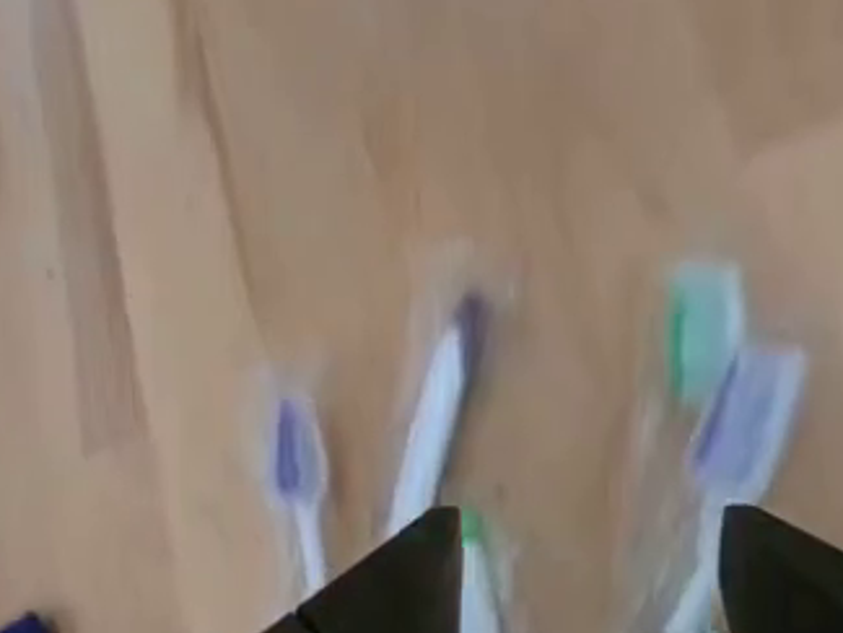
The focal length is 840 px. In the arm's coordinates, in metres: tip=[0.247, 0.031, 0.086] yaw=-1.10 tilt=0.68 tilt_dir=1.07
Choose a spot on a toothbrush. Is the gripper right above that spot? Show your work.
Toothbrush: pixel (743, 434)
Spot straight below the gripper: (712, 542)
Error right in the picture ≈ 0.007 m
Error up in the picture ≈ 0.023 m
Picture right, in the arm's axes = (cos(yaw), sin(yaw)) = (cos(-1.10), sin(-1.10)) = (0.454, -0.891)
Picture up, in the arm's axes = (-sin(yaw), cos(yaw)) = (0.891, 0.454)
Move = error right * picture right + error up * picture up = 0.007 * (0.454, -0.891) + 0.023 * (0.891, 0.454) = (0.024, 0.004) m
Goal = tip + move = (0.247, 0.031) + (0.024, 0.004) = (0.271, 0.035) m
Length of the move = sqrt(0.024^2 + 0.004^2) = 0.024 m
Lined up (within 0.02 m)? 0.024 >= 0.02, so no
